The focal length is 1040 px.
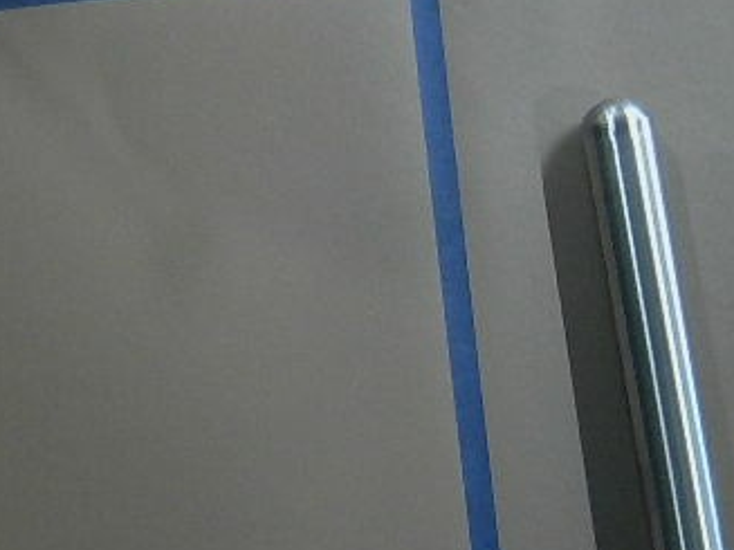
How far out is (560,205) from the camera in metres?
0.364

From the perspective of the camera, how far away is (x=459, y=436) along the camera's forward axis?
366mm

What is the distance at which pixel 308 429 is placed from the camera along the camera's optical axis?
363mm

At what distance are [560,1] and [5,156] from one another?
19.9 centimetres

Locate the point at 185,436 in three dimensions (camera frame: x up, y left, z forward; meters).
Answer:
(-0.056, 0.063, 0.360)

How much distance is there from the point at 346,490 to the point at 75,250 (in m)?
0.125

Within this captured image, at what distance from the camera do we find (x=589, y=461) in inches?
14.49

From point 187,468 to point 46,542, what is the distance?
5.5 centimetres

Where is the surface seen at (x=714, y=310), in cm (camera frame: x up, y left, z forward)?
(-1.2, -12.0, 36.9)

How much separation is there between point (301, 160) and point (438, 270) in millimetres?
61

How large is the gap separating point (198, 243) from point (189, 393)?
0.171ft

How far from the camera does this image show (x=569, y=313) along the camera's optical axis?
0.366 meters

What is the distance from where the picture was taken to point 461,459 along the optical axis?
1.200 feet

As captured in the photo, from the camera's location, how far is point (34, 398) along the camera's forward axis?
0.357 metres

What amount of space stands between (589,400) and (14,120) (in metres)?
0.221

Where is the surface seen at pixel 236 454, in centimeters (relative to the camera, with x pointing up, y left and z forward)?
(-6.2, 4.5, 36.2)

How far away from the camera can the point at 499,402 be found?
0.366m

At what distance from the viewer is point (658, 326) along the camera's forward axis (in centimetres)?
35.1
